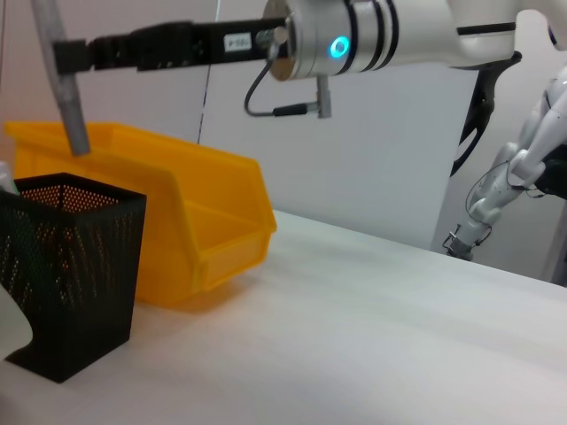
Tell me how far into the scene the spot at pixel (483, 326) sits, measured from the camera. Measure in metres. Answer: 0.550
The spot at pixel (163, 325) or the spot at pixel (468, 99), which one's closer? Answer: spot at pixel (163, 325)
Is the spot at pixel (463, 98) at a shallower depth than the spot at pixel (382, 336)? Write 1 for yes and 0 for no. Answer: 0
Camera distance of the spot at pixel (423, 180) (metres)? Answer: 0.811
